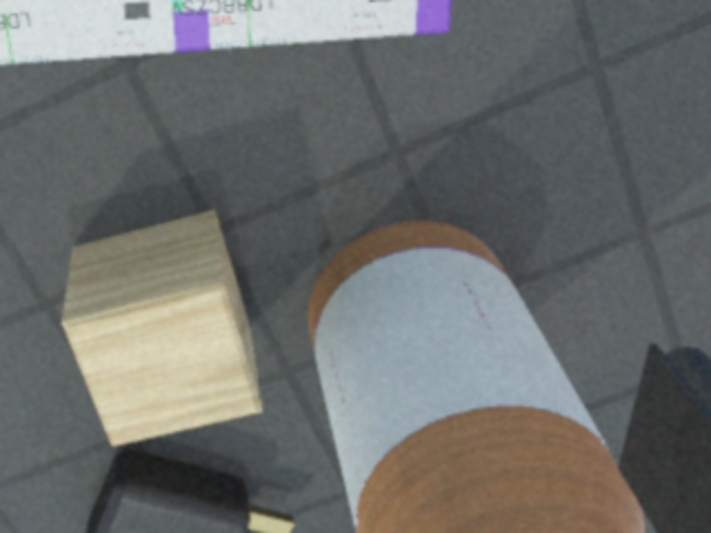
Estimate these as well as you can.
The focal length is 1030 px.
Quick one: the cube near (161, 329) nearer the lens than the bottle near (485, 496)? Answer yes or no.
no
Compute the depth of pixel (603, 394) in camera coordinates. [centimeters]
33.2
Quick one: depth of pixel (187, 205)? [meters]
0.276
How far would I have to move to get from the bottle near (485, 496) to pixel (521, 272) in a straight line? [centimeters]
11.1
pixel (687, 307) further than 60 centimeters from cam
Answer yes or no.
no
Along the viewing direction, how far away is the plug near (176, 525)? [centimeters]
30.3
